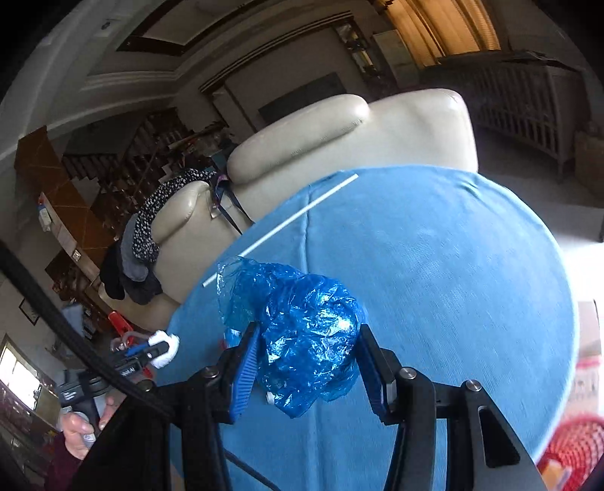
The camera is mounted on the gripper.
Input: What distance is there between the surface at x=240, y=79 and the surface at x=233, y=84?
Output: ~17.1 cm
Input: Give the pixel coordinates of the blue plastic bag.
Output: x=302, y=332
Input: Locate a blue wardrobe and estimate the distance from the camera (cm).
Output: I don't see any blue wardrobe in this image.
